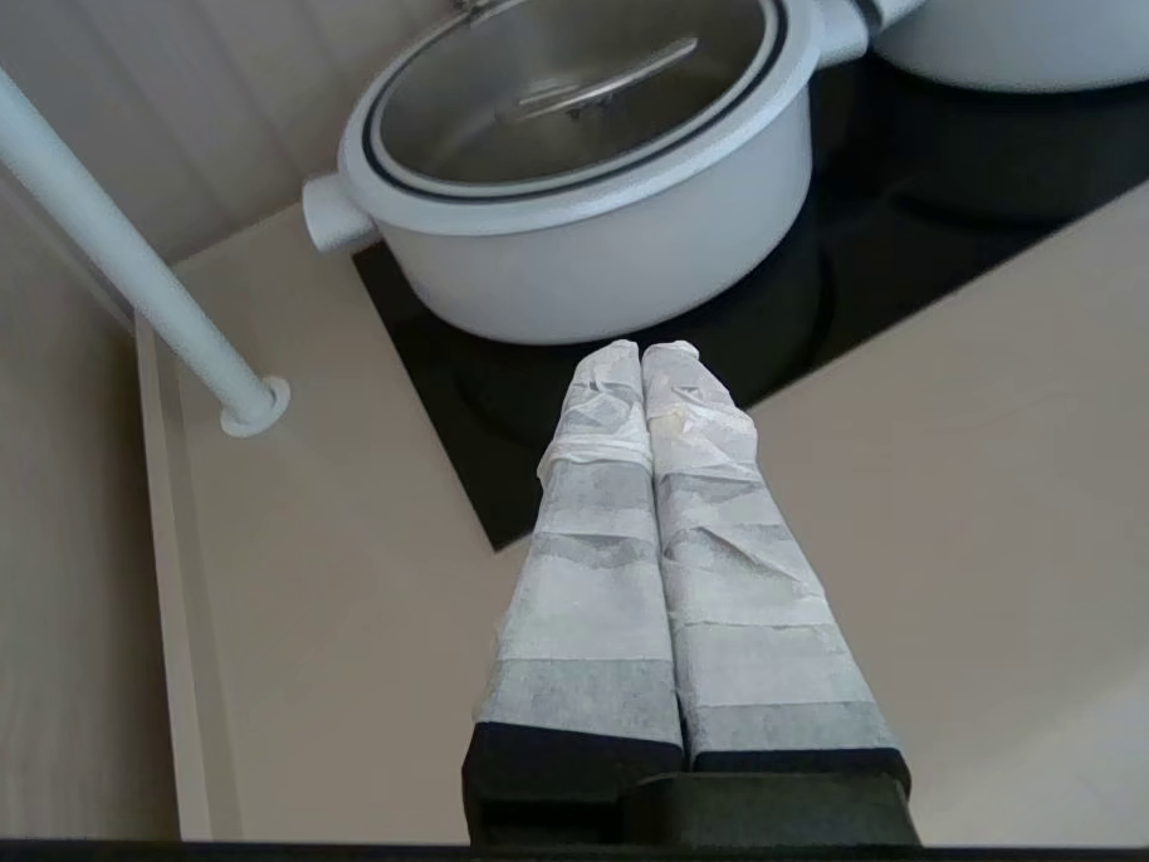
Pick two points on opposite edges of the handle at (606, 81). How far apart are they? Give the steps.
True size ≈ 17.0 cm
Edge pixels: (502, 120), (696, 48)
Size in pixels = √((696 − 502)² + (120 − 48)²) = 207 px
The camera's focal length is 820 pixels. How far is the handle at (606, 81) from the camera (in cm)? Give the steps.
Distance = focal length × true size / size in pixels = 820 × 17.0 / 207 = 67.3 cm
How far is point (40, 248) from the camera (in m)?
0.665
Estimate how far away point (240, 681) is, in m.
0.470
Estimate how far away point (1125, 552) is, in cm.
38.6
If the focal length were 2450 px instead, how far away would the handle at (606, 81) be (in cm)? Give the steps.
Distance = focal length × true size / size in pixels = 2450 × 17.0 / 207 = 201.2 cm
